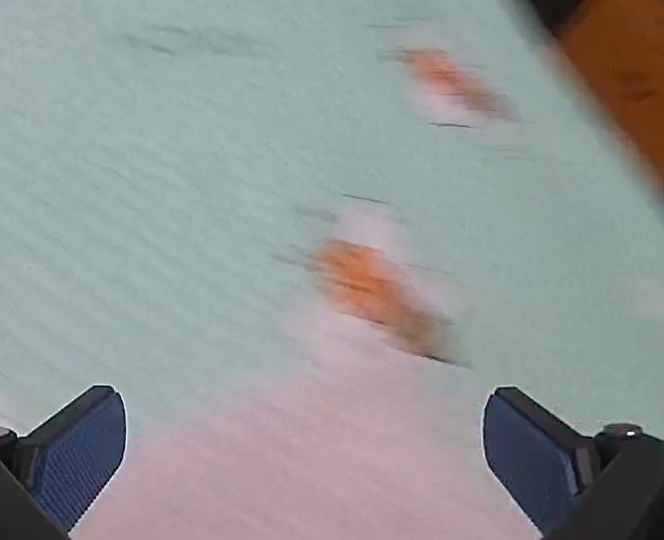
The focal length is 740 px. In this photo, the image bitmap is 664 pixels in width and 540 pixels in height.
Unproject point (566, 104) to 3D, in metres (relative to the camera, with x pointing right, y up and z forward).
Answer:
(0.301, 0.207, 0.884)

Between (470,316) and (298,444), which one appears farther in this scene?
(470,316)

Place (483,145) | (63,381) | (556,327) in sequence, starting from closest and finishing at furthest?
(63,381) < (556,327) < (483,145)

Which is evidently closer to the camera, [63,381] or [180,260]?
[63,381]

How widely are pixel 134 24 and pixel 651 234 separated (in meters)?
0.598

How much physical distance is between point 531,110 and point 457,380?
18.96 inches

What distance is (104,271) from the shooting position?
1.040 ft

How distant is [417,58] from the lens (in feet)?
2.300

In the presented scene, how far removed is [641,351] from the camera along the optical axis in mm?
576

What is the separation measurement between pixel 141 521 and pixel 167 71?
0.971ft

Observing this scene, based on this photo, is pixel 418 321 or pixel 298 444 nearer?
pixel 298 444

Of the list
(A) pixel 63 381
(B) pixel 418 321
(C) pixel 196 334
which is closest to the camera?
(A) pixel 63 381

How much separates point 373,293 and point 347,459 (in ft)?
0.389

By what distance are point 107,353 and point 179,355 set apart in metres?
0.034

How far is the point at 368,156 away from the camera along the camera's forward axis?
51.8 cm

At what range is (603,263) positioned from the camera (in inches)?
25.21

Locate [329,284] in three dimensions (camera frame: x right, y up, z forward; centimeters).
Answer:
(-0.1, -0.8, 40.3)

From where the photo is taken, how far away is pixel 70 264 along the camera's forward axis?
307 millimetres

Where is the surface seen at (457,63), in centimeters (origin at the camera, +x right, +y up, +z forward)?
(13.6, 22.0, 75.6)

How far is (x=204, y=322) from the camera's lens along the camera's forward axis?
0.333 meters

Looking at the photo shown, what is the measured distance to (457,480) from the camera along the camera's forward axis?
358 mm

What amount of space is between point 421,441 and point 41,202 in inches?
8.63

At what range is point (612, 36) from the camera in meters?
1.396
